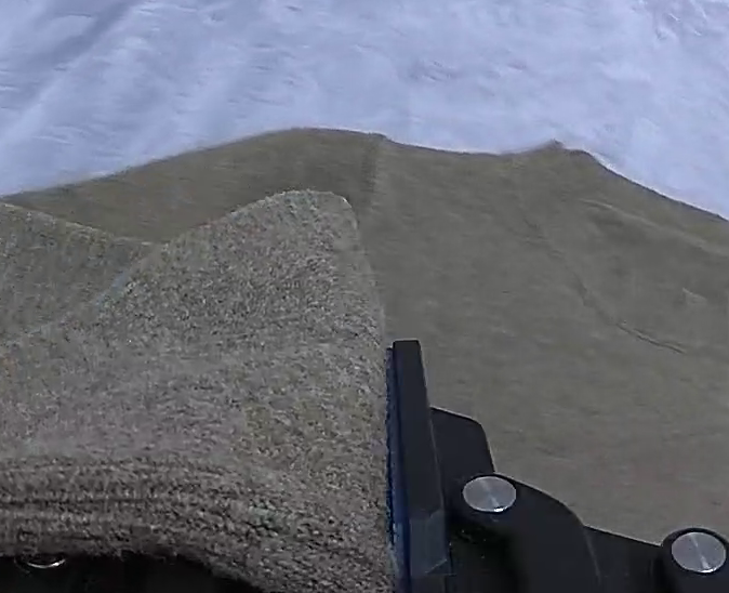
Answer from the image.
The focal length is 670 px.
[request] Compare the spot at pixel x=123, y=471 with the spot at pixel x=385, y=219: which one is closer to the camera?
[reply] The spot at pixel x=123, y=471.
[request] depth from camera for the spot at pixel x=521, y=337
[reply] Roughly 29.4 cm.
[request] Find the distance between the spot at pixel x=229, y=142 and the camera.
[reply] Roughly 28.7 cm.
[request] What's the depth to the spot at pixel x=382, y=574?
[reply] Roughly 7.3 cm.
[request] Compute the depth of the spot at pixel x=177, y=87 in camera coordinates.
[reply] Roughly 30.0 cm.
[request] I'd like to know the distance between the spot at pixel x=123, y=471 and the spot at pixel x=382, y=574.
[reply] Roughly 3.1 cm.
[request] Say the depth of the spot at pixel x=53, y=45.
[reply] Roughly 29.4 cm.
[request] Could you work out the distance between the spot at pixel x=229, y=142 and the spot at pixel x=521, y=337?
[reply] Roughly 15.6 cm.
